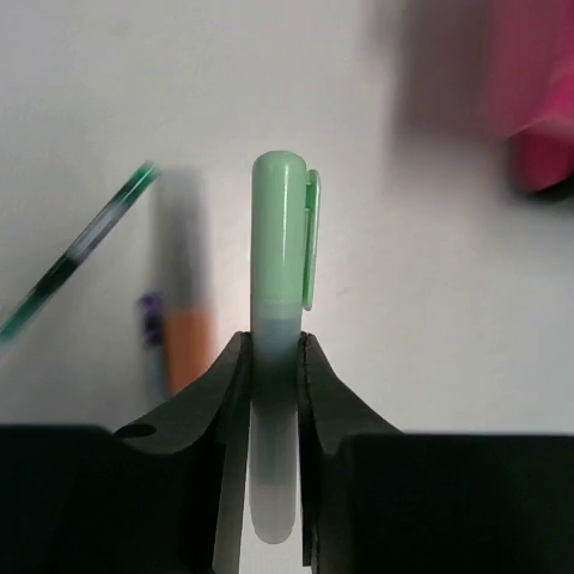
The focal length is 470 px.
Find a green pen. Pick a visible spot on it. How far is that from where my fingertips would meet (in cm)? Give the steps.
Where the fingertips would meet: pixel (278, 346), depth ≈ 14.9 cm
Green pen: pixel (286, 190), depth ≈ 12.3 cm
Ahead = object depth - fingertip depth = 12.3 - 14.9 = -2.6 cm
Right of the fingertips ≈ 0.3 cm
Down from the fingertips ≈ -4.4 cm
Distance = √(ahead² + right² + down²) = √((-2.6)² + 0.3² + (-4.4)²) = 5.1 cm
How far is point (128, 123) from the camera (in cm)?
24.4
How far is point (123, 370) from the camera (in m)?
0.245
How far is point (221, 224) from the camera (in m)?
0.257
